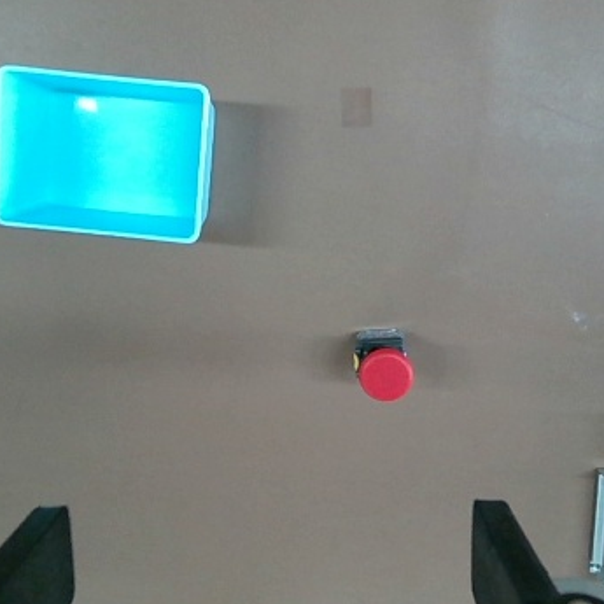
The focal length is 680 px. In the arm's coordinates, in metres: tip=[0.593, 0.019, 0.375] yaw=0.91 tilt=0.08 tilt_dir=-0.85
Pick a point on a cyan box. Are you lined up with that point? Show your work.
Cyan box: pixel (100, 156)
Where the gripper would land: (313, 259)
Error right in the image ≈ -0.165 m
Error up in the image ≈ 0.085 m
Image right, in the arm's axes = (cos(yaw), sin(yaw)) = (cos(0.91), sin(0.91)) = (0.614, 0.790)
Image up, in the arm's axes = (-sin(yaw), cos(yaw)) = (-0.790, 0.614)
Move = error right · image right + error up · image up = -0.165 · (0.614, 0.790) + 0.085 · (-0.790, 0.614) = (-0.168, -0.078) m
Goal = tip + move = (0.593, 0.019) + (-0.168, -0.078) = (0.425, -0.059) m
Length of the move = √((-0.168)² + (-0.078)²) = 0.185 m
Lined up (within 0.02 m)? 0.185 ≥ 0.02, so no
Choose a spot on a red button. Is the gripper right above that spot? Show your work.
Red button: pixel (384, 370)
Where the gripper would land: (313, 259)
Error right in the image ≈ 0.051 m
Error up in the image ≈ -0.068 m
Image right, in the arm's axes = (cos(yaw), sin(yaw)) = (cos(0.91), sin(0.91)) = (0.614, 0.790)
Image up, in the arm's axes = (-sin(yaw), cos(yaw)) = (-0.790, 0.614)
Move = error right · image right + error up · image up = 0.051 · (0.614, 0.790) + (-0.068) · (-0.790, 0.614) = (0.085, -0.001) m
Goal = tip + move = (0.593, 0.019) + (0.085, -0.001) = (0.678, 0.018) m
Length of the move = √(0.085² + (-0.001)²) = 0.085 m
Lined up (within 0.02 m)? 0.085 ≥ 0.02, so no
